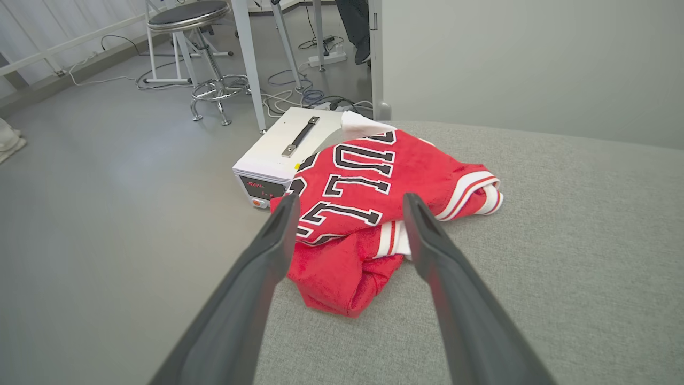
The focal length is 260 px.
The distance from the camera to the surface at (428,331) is 208 mm.
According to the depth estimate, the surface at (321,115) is 853 mm from the camera.
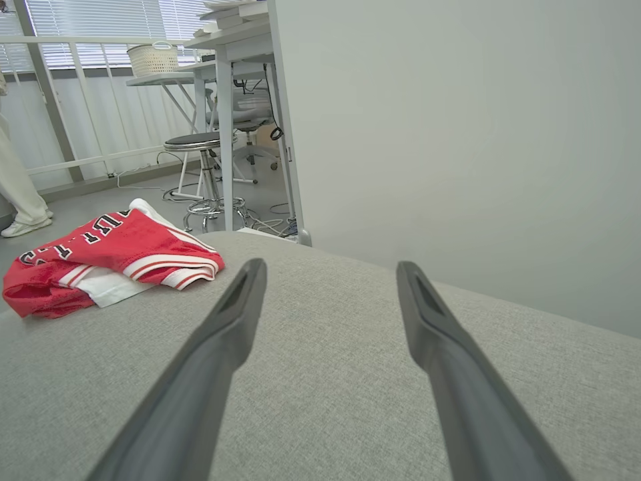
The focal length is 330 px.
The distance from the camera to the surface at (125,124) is 2788 mm.
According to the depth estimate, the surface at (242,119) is 2583 mm from the camera.
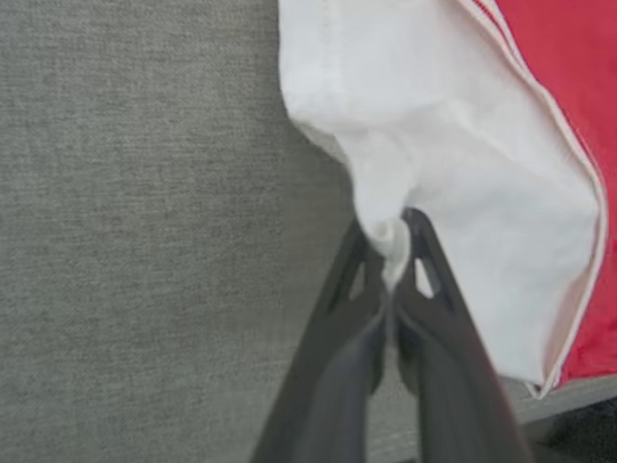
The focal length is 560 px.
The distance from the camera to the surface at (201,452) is 176 mm.
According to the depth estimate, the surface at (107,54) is 153 mm from the camera.
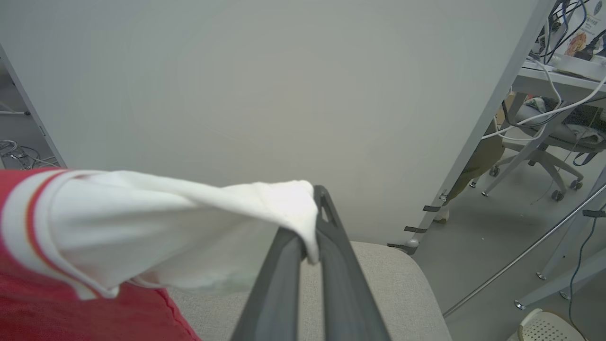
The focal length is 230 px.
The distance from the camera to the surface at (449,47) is 437 mm.
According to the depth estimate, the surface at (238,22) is 458 mm from the camera.
